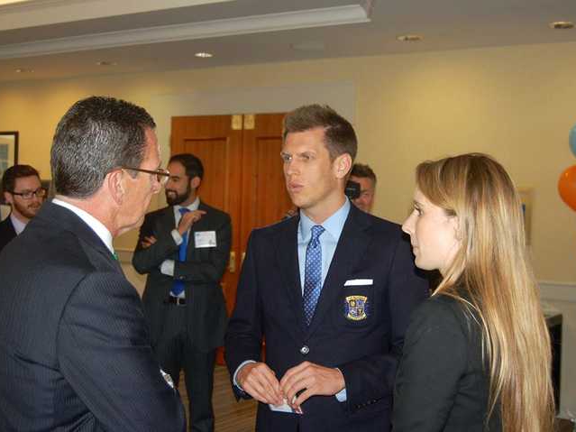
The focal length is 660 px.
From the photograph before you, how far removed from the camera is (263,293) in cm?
220

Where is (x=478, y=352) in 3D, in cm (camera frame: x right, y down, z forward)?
(38, 27, 132)

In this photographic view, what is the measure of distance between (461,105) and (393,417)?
4.48 metres

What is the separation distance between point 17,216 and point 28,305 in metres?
2.91

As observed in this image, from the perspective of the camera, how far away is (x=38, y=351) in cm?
126

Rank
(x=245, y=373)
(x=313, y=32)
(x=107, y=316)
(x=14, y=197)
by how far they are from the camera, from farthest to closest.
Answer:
(x=313, y=32) → (x=14, y=197) → (x=245, y=373) → (x=107, y=316)

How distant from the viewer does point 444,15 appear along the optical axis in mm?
4447

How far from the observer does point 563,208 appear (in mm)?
5123

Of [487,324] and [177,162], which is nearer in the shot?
[487,324]

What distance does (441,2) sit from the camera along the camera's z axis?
4.15 meters

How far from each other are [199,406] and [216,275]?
0.81 metres

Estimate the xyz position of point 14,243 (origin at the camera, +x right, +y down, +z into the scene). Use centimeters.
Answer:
(-58, 6, 141)

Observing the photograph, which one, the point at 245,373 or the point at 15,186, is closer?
the point at 245,373

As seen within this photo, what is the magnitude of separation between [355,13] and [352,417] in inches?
132

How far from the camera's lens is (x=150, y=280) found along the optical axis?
4219 mm

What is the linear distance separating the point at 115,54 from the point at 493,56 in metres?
3.38

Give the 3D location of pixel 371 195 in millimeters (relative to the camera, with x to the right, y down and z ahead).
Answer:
(517, -128, 4037)

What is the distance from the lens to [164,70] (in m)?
6.88

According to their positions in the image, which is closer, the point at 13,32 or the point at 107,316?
the point at 107,316

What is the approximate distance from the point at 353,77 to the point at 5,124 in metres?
4.54

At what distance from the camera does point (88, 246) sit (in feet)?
4.45

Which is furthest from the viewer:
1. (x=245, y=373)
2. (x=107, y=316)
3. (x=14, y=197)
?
(x=14, y=197)

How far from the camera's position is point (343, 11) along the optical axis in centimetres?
467
